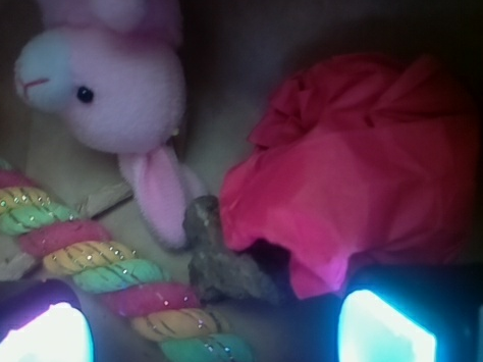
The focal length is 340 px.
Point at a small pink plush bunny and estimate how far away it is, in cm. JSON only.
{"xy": [104, 69], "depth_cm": 7.7}
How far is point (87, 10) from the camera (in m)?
0.075
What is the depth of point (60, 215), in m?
0.100
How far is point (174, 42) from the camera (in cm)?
8.6
